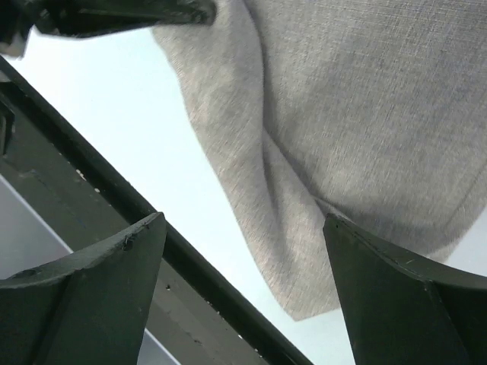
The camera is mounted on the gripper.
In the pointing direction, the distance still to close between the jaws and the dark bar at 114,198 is 10.4 centimeters.
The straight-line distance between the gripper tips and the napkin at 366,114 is 10.0 centimeters.
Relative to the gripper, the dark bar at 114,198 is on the left.
